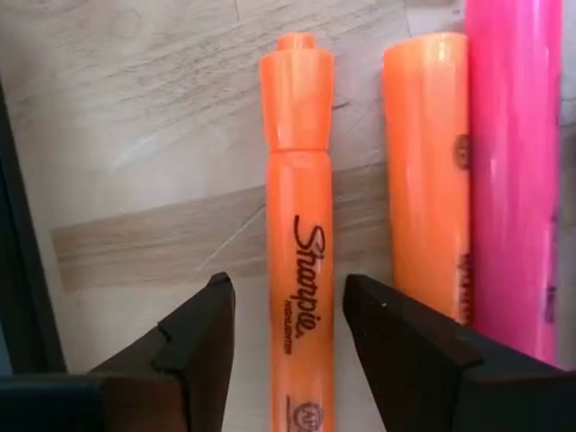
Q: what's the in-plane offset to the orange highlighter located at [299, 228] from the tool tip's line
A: right by 0.1 cm, then up by 2.2 cm
